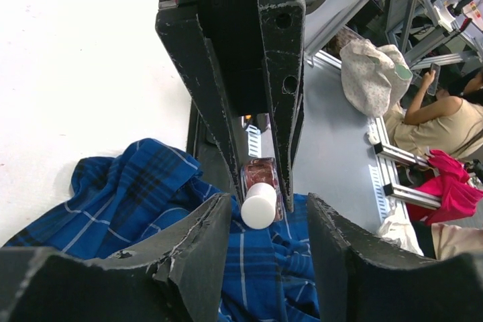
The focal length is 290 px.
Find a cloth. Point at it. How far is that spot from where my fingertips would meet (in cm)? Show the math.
Where the fingertips would meet: pixel (267, 199), depth: about 14.9 cm
Cloth: pixel (447, 186), depth: about 83.9 cm
Forward = object depth - fingertip depth = 83.9 - 14.9 = 69.0 cm
Right of the fingertips: about 51.6 cm
Down from the fingertips: about 4.6 cm
Straight-line distance = sqrt(forward^2 + right^2 + down^2) = sqrt(69.0^2 + 51.6^2 + 4.6^2) = 86.3 cm
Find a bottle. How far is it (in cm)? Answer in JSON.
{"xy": [261, 206], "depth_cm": 13.0}
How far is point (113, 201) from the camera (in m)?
0.337
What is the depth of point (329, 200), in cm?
62.8
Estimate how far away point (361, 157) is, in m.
0.761
